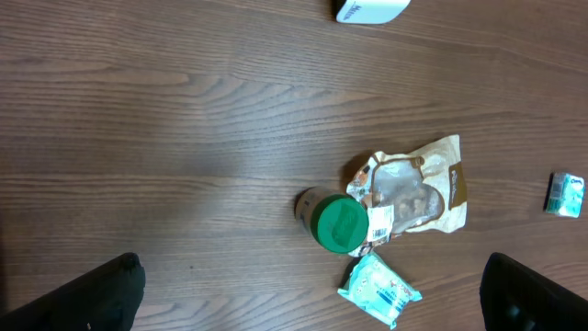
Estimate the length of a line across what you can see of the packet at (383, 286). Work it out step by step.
Real size ≈ 7.0 cm
Edges: (364, 309), (395, 274)
Size in the image = √((395 − 364)² + (309 − 274)²) = 47 px
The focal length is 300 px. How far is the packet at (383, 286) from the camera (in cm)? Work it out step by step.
Depth = focal length × real size / size in the image = 300 × 7.0 / 47 = 44.7 cm
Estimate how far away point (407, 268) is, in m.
0.474
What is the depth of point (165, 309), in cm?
37.0
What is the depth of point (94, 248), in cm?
34.1
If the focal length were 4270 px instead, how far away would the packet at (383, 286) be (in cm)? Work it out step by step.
Depth = focal length × real size / size in the image = 4270 × 7.0 / 47 = 636.0 cm
